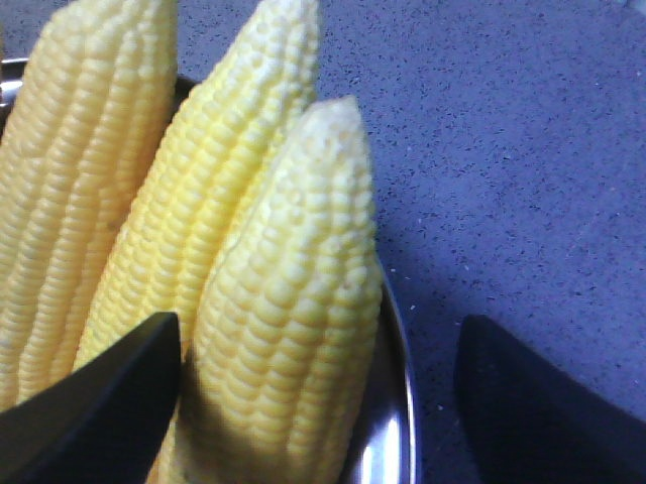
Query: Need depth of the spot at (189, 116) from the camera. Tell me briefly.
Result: Estimated at 125mm.
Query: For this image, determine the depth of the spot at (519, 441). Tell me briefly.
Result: It's roughly 90mm from the lens.
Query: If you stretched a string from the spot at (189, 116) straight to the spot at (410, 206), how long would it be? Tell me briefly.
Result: roughly 204mm
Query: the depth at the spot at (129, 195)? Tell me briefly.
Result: Looks like 148mm.
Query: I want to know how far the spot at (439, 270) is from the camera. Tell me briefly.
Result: Close to 293mm.
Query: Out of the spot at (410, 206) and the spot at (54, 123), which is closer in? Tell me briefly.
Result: The spot at (54, 123) is nearer the lens.
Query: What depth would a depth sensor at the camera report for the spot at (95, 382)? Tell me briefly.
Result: I'd estimate 85mm.
